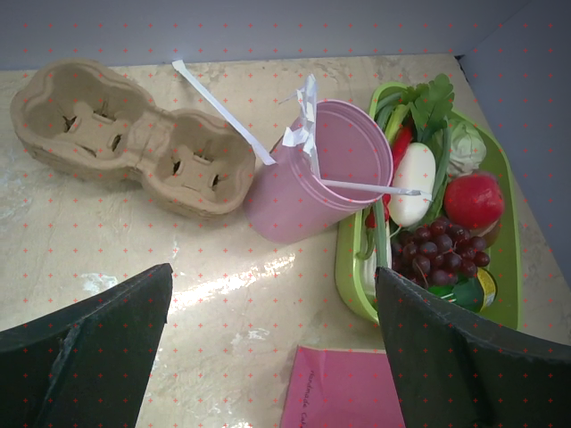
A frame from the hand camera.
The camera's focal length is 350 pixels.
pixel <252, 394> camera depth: 37 centimeters
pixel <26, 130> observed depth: 29 centimeters
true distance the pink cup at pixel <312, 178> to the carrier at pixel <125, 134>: 19 centimeters
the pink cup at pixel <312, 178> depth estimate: 30 centimeters
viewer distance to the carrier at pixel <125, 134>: 34 centimeters
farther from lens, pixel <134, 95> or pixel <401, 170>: pixel <401, 170>
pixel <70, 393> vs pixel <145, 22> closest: pixel <70, 393>
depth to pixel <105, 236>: 36 centimeters
